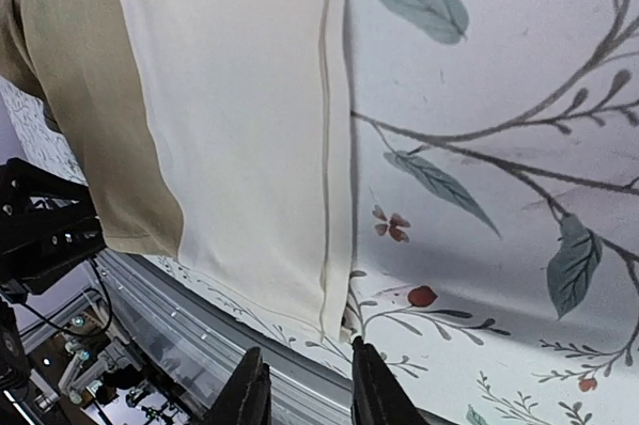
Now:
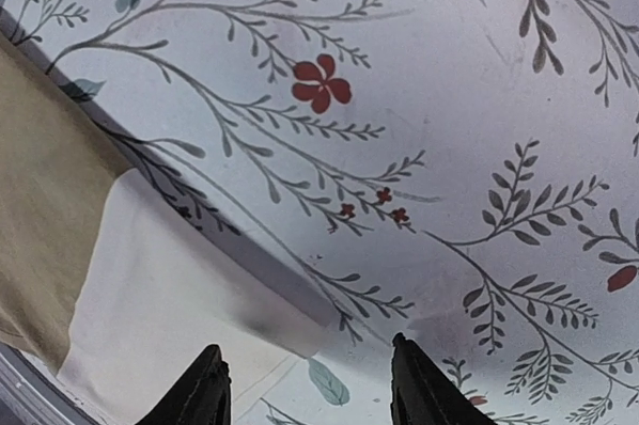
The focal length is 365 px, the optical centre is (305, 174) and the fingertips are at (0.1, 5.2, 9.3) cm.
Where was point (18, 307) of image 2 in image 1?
[135, 197]
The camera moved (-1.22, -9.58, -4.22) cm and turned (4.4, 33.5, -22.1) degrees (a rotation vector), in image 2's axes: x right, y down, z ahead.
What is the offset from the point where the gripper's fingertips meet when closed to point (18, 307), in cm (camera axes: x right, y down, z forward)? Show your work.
Match in image 1: (135, 197)
Lens distortion: too large to triangulate
Estimated depth ≈ 13.9 cm
Right of the camera ≈ -14.8 cm
Down from the camera ≈ 6.9 cm
From the fingertips = (right, down, depth) - fingertips = (-14.8, 6.9, 13.9) - (0.1, 5.2, 9.3) = (-14.9, 1.7, 4.6) cm
Between the fingers? no
